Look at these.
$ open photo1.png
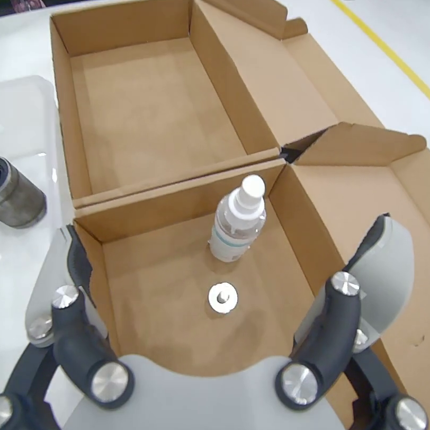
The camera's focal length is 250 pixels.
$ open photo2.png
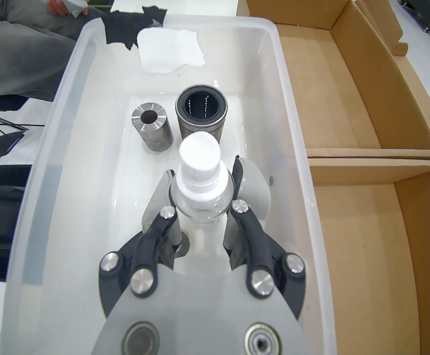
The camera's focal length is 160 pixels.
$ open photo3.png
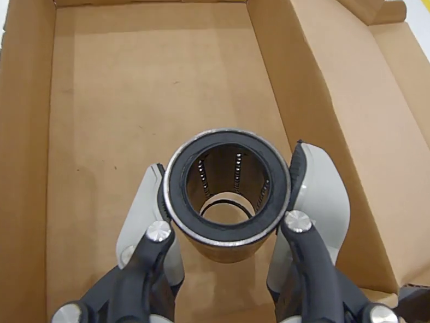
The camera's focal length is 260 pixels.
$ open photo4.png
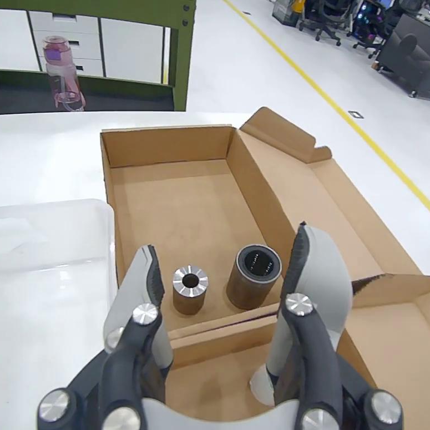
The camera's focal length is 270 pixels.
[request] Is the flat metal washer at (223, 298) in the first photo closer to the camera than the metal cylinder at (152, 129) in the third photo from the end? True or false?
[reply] false
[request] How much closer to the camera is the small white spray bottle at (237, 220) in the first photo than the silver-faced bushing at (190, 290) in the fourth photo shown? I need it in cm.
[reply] 10.0 centimeters
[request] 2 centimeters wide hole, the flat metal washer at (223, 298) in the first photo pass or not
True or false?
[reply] false
